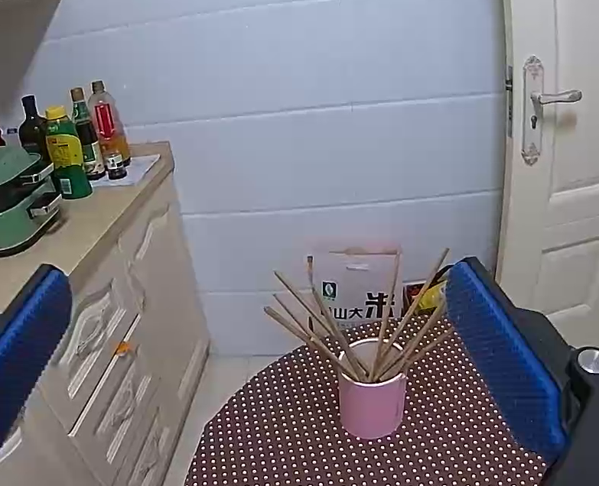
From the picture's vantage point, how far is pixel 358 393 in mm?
480

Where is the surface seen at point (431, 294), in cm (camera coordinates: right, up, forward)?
(37.9, -16.1, 132.4)

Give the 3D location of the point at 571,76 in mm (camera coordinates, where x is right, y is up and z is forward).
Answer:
(607, 323, 859)

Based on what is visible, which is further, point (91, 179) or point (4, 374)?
point (91, 179)

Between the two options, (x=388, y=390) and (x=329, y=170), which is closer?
(x=388, y=390)

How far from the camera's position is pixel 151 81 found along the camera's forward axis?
1.130m

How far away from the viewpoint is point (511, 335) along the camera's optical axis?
0.080 metres

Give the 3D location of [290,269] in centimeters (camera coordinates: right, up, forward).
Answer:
(-2.6, -7.9, 139.2)

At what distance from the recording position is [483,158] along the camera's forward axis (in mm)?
1181

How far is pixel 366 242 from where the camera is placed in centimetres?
132.9

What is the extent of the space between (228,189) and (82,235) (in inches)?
19.66

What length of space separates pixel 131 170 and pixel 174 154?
13.2 centimetres

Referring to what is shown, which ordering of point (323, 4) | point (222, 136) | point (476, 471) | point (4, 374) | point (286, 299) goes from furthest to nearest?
point (286, 299) → point (222, 136) → point (323, 4) → point (476, 471) → point (4, 374)

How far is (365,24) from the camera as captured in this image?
1.029 m

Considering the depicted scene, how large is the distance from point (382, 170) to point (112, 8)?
83.7cm

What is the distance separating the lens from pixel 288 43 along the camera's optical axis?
3.490ft

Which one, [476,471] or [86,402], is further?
[86,402]

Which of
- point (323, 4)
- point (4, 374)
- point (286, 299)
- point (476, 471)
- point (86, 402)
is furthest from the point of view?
point (286, 299)

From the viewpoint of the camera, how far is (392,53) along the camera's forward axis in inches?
41.74

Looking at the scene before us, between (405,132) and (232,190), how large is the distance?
0.490 meters

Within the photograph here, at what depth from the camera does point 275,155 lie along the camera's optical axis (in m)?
1.214

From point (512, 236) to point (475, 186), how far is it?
0.228 metres

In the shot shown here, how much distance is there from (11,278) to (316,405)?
55.3cm
